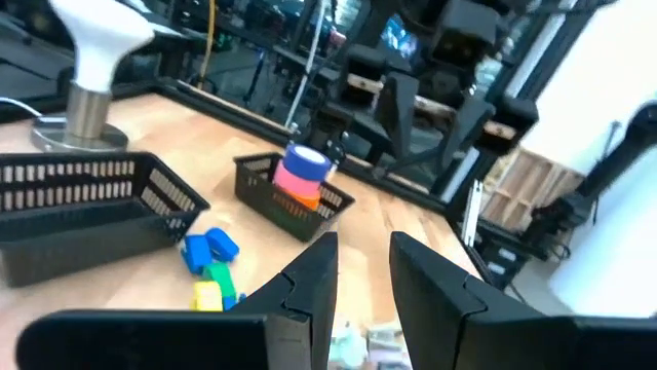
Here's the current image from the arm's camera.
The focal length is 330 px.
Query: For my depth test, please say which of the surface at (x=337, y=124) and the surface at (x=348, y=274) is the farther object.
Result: The surface at (x=337, y=124)
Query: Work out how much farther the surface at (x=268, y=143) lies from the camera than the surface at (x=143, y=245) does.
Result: Approx. 0.452 m
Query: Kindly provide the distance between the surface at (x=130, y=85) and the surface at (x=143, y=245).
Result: Approx. 0.501 m
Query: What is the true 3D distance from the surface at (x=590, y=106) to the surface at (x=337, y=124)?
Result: Approx. 3.961 m
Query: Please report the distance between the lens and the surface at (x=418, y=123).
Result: Approx. 0.336 m
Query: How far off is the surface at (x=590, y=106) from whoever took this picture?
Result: Approx. 3.488 m
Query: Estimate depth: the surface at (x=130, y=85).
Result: Approx. 0.659 m
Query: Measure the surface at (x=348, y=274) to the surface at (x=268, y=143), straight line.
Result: Approx. 0.420 m
